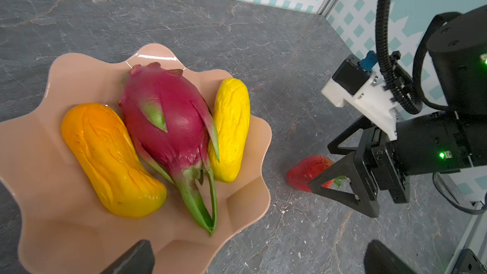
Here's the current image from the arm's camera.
(1) From end to end, how long is the yellow bumpy oblong fruit near <131, 193>? Answer in centimeters.
Solution: 11.7
(2) The yellow bumpy oblong fruit near <131, 193> to the glossy peach-pink scalloped fruit bowl near <74, 237>, how far? Answer in centimeters.
Solution: 4.7
